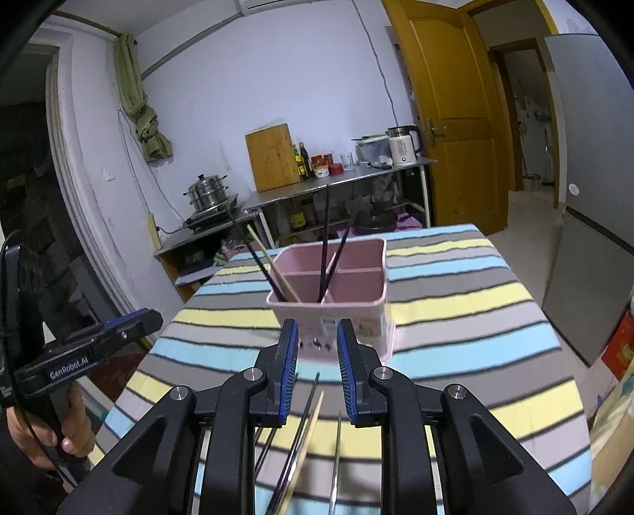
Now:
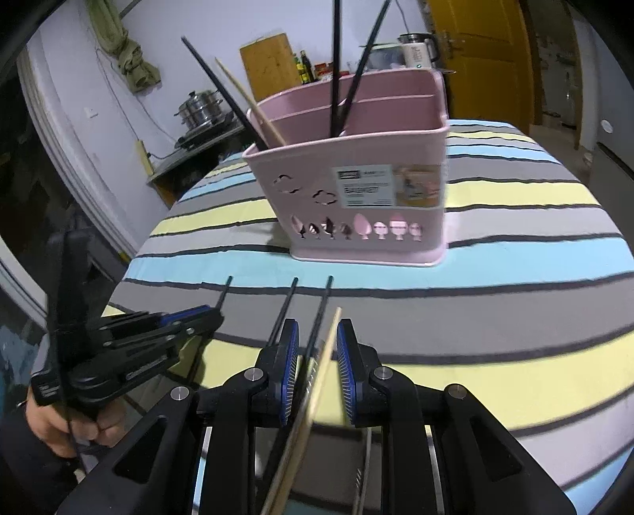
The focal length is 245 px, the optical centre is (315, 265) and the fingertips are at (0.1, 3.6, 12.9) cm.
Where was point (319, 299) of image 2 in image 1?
[310, 386]
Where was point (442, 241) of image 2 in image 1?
[388, 350]
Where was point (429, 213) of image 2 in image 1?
[375, 339]
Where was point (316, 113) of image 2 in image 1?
[312, 276]
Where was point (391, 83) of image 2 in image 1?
[358, 256]
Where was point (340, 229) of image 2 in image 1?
[324, 346]
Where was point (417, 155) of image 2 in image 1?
[366, 314]
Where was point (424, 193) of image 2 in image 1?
[370, 331]
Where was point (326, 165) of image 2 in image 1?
[316, 316]
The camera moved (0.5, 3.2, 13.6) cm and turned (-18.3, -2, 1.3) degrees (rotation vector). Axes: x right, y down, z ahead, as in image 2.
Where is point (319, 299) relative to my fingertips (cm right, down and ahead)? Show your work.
Match in image 1: (310, 386)
Lens distortion: small
Without the rotation = (310, 386) rotated by (18.3, 2, -1.3) degrees = (320, 299)
Shift in x = 320 - 319 = 1 px, too small to triangulate
Depth by eye ≈ 19.3 cm
Right of the camera = (x - centre x) · depth / focal length = (319 - 315) · 19.3 / 245 = 0.3 cm
Down from the camera = (y - centre y) · depth / focal length = (299 - 265) · 19.3 / 245 = 2.7 cm
From the fingertips = (right, down, depth) - fingertips = (0.3, 2.7, 19.3) - (0.1, 3.6, 12.9) = (0.2, -0.9, 6.4) cm
Would the fingertips close on that exact spot? no
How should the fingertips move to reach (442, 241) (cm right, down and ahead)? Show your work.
Match in image 1: (388, 350)
Lens distortion: too large to triangulate
Depth by eye ≈ 17.6 cm
Right of the camera ≈ 10.2 cm
Down from the camera ≈ -2.0 cm
From the fingertips = (right, down, depth) - fingertips = (10.2, -2.0, 17.6) - (0.1, 3.6, 12.9) = (10.1, -5.6, 4.7) cm
Would the fingertips close on that exact spot? no
